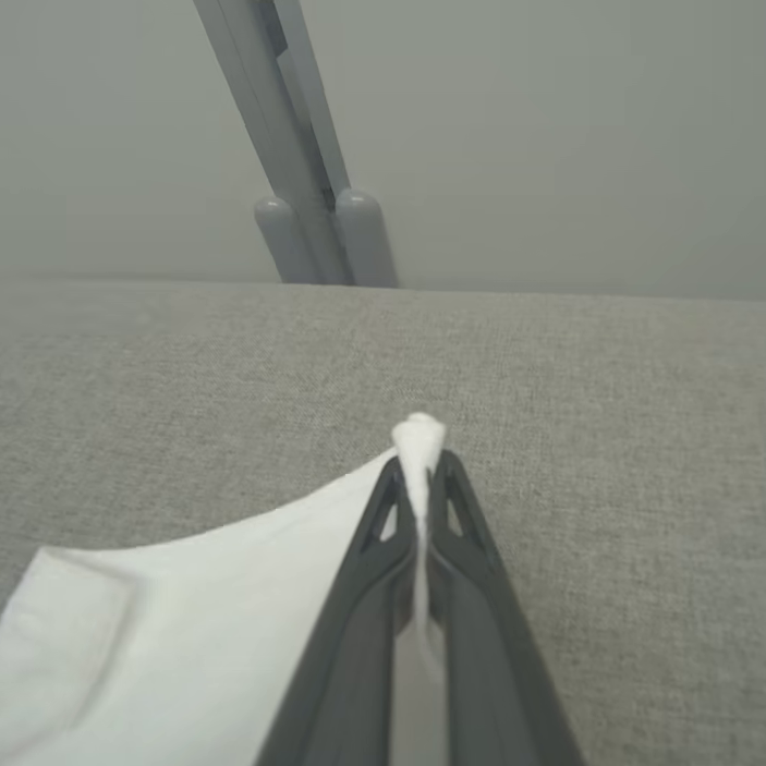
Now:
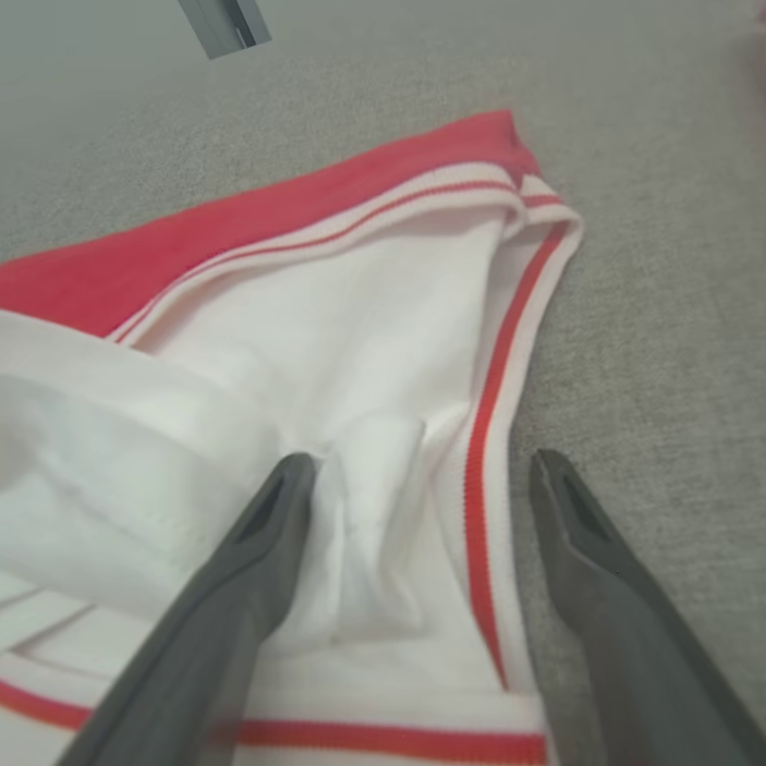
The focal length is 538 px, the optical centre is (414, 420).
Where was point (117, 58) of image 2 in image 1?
[181, 130]
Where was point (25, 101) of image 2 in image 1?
[67, 146]
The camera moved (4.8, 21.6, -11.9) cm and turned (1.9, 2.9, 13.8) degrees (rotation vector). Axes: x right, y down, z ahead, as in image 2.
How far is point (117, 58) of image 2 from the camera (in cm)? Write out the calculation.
In image 1: (181, 130)
Lens distortion: too large to triangulate
Depth by eye ≈ 57.1 cm
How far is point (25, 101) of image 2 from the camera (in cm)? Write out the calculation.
In image 1: (67, 146)
Lens distortion: too large to triangulate
Depth by eye ≈ 61.2 cm
